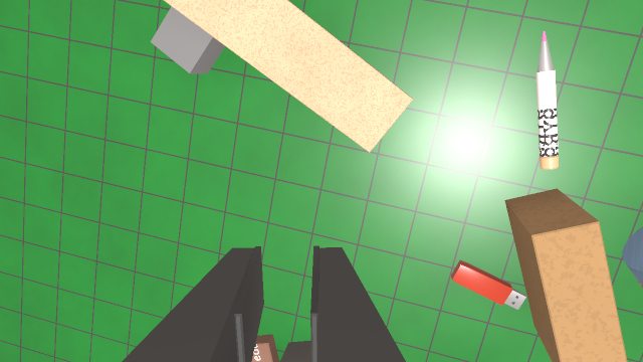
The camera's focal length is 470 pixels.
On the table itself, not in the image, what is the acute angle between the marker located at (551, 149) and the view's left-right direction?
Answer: around 82°
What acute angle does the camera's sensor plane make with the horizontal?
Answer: around 16°
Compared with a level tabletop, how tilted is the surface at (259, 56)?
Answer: around 13°
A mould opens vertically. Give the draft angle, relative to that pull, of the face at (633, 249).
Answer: around 0°
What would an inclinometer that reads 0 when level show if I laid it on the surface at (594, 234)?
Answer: around 0°
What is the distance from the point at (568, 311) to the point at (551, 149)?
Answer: around 10.5 centimetres
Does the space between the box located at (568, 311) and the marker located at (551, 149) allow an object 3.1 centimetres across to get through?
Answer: no
